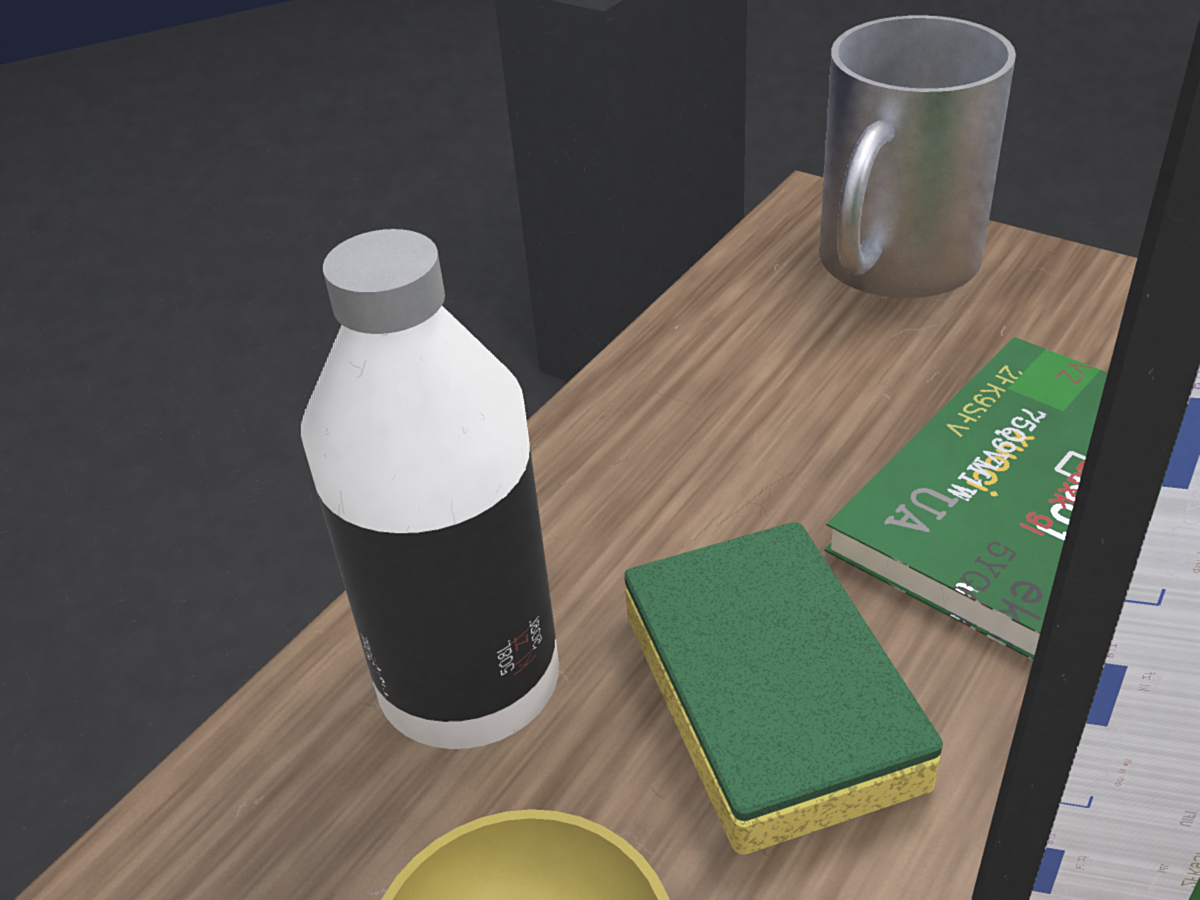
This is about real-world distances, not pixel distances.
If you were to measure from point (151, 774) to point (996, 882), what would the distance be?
0.283 metres

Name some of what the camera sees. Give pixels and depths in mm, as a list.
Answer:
- bottle (430, 501): 339 mm
- mug (912, 153): 540 mm

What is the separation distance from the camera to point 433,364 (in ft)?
1.088

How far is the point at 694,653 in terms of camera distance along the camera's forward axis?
40.5cm

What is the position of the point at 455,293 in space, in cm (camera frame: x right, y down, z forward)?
(-24.2, -26.2, 208.4)

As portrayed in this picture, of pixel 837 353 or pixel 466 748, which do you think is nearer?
pixel 466 748

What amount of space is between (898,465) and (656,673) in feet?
0.435

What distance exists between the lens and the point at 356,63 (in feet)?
9.208

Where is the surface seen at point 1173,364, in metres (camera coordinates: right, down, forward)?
(0.074, -0.011, 0.160)

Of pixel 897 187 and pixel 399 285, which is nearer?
pixel 399 285

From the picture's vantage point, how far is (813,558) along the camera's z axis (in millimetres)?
433

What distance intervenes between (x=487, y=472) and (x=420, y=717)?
4.13 inches

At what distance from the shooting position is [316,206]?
7.655 ft

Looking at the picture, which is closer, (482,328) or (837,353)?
(837,353)

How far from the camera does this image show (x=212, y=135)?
8.472 ft

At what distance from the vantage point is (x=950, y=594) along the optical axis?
43.8 cm

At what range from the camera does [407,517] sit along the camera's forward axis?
1.123 ft

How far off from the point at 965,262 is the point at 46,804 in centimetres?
121.3
